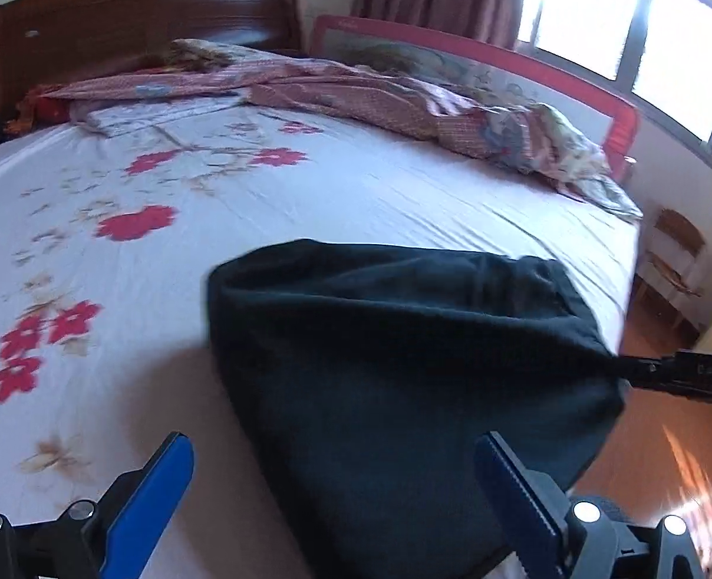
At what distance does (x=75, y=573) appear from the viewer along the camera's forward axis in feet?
0.111

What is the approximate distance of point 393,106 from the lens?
2.885 feet

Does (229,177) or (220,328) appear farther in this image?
(229,177)

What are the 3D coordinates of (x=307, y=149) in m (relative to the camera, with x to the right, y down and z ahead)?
(-0.091, -0.277, 0.672)

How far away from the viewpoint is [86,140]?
66.1 centimetres

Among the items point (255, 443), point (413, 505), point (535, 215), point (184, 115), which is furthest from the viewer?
point (184, 115)

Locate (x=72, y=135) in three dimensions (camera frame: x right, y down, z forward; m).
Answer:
(-0.757, -0.463, 0.703)

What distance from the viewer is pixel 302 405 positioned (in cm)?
18.6

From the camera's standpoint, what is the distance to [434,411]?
196 mm

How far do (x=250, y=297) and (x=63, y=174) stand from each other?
59.7 cm

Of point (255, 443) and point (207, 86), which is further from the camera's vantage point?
point (207, 86)

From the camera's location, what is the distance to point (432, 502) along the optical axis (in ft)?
0.507

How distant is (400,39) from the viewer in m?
1.487

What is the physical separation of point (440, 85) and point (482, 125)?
0.834 metres

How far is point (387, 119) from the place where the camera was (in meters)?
0.879

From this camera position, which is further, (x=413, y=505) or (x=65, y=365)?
(x=65, y=365)

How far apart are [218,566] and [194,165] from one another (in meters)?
0.582

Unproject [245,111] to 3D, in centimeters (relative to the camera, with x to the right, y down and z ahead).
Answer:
(-29.5, -50.9, 89.6)

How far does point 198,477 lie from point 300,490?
0.077 meters

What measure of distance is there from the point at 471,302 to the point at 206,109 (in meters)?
0.930

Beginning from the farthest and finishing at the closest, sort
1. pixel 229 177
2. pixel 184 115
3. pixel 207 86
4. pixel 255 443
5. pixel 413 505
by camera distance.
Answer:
pixel 207 86
pixel 184 115
pixel 229 177
pixel 255 443
pixel 413 505

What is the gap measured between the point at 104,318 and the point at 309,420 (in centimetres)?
22.0

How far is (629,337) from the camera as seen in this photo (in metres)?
1.306
